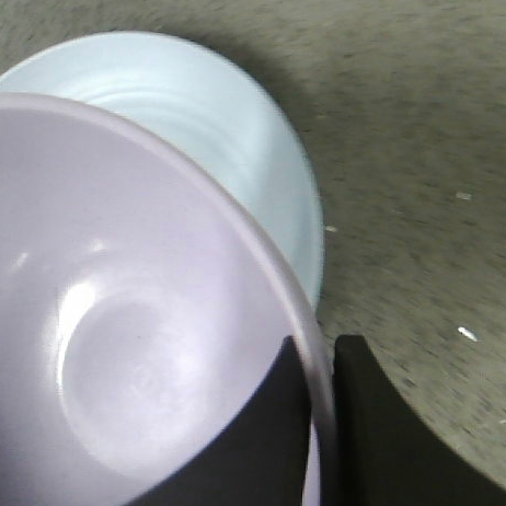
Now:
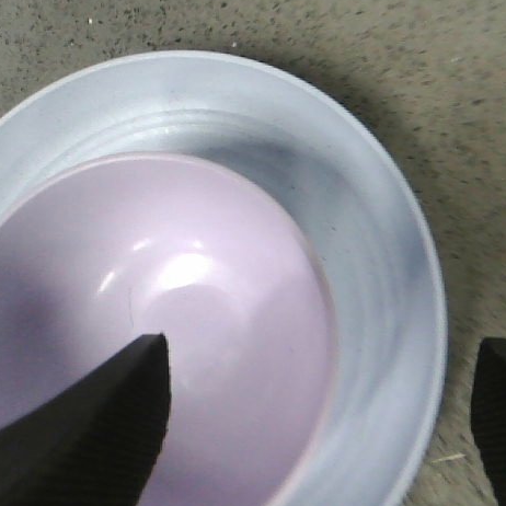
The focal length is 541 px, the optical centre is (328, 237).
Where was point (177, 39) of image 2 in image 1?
[113, 28]
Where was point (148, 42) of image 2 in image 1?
[91, 31]
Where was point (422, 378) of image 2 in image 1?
[304, 263]
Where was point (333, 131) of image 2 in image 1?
[229, 85]
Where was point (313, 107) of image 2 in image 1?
[213, 68]
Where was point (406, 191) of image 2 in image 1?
[284, 123]
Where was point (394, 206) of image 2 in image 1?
[277, 137]
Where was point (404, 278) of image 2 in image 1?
[290, 192]
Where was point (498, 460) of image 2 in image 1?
on the gripper
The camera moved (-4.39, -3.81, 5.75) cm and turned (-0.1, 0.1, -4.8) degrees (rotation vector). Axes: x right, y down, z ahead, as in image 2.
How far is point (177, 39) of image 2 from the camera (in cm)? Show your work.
Match in image 1: (113, 28)
Lens distortion: small
With the camera's turn undone = (113, 28) rotated by (0.1, -0.1, 4.8) degrees = (130, 9)
Parallax in x = 130 - 177 = -47 px
Pixels from centre = 130 - 328 = -198 px
Depth = (focal length · move right - pixels from centre · move ahead) / parallax = (541 · (-4.39) - (-198) · 5.75) / (-47) = (-2374.99 - (-1138.5)) / (-47) = -1236.49 / (-47) = 26.3 cm
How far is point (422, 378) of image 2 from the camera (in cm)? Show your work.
Match in image 1: (304, 263)
Lens distortion: small
With the camera's turn undone = (304, 263) rotated by (0.1, -0.1, 4.8) degrees = (301, 260)
Parallax in x = 301 - 422 = -121 px
Pixels from centre = 301 - 328 = -27 px
Depth = (focal length · move right - pixels from centre · move ahead) / parallax = (541 · (-4.39) - (-27) · 5.75) / (-121) = (-2374.99 - (-155.25)) / (-121) = -2219.74 / (-121) = 18.3 cm
